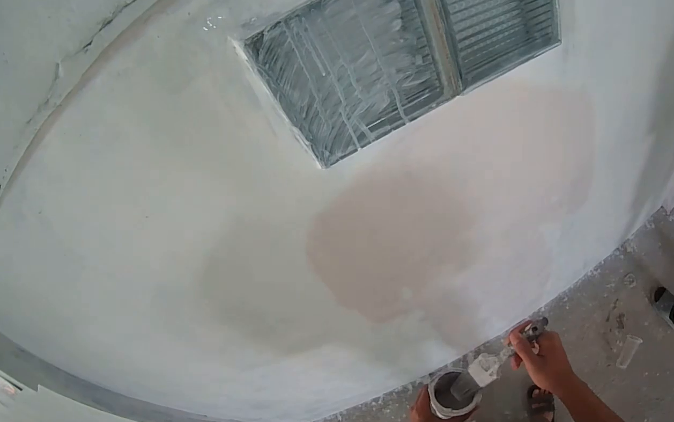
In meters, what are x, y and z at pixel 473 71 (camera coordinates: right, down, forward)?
(0.160, -0.167, 0.346)

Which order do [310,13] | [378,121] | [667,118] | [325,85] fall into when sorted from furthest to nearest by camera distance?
[667,118] > [378,121] > [325,85] > [310,13]

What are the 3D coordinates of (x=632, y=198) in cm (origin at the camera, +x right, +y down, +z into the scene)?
(111.6, -1.6, 88.6)

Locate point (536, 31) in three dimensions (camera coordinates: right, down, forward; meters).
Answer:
(0.251, -0.231, 0.321)

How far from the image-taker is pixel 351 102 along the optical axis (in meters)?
0.342

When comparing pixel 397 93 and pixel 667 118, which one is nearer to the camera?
pixel 397 93

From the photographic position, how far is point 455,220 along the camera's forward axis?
22.10 inches

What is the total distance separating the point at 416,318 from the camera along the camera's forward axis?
826 millimetres

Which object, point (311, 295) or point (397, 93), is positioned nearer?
point (397, 93)

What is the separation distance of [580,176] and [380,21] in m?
0.662

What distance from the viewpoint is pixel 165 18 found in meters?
0.234

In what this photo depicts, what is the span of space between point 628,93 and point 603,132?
11.4 cm

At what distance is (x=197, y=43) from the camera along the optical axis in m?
0.262

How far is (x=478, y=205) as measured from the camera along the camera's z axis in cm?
55.1

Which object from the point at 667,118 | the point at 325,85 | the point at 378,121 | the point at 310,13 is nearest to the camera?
the point at 310,13

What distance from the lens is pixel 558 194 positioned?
2.145 feet

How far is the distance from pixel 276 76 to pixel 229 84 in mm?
49

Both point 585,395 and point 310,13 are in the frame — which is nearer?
point 310,13

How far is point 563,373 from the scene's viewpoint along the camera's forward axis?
37.9cm

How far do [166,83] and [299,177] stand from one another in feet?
0.644

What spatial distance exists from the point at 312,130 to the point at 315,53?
3.53 inches

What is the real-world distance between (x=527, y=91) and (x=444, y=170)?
17.3 centimetres

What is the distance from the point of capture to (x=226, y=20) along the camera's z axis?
25.2 centimetres
